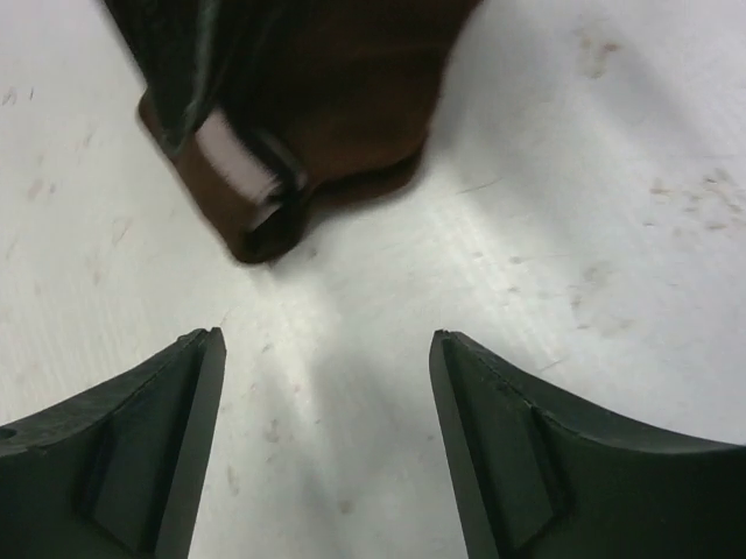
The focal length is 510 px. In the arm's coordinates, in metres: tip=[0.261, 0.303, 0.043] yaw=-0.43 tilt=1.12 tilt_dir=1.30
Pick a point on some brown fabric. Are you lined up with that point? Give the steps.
Brown fabric: at (344, 96)
Where the gripper would land if it went straight down: (360, 351)
Error right in the image ~ -0.002 m
Error up in the image ~ 0.097 m
Image right, in the arm's axes = (cos(yaw), sin(yaw)) = (cos(-0.43), sin(-0.43)) = (0.909, -0.417)
Image up, in the arm's axes = (-sin(yaw), cos(yaw)) = (0.417, 0.909)
Move = error right * image right + error up * image up = -0.002 * (0.909, -0.417) + 0.097 * (0.417, 0.909) = (0.039, 0.089) m
New position = tip + move = (0.261, 0.303) + (0.039, 0.089) = (0.300, 0.392) m
Distance to move = sqrt(0.039**2 + 0.089**2) = 0.097 m
Lined up (within 0.02 m)? 0.097 >= 0.02, so no
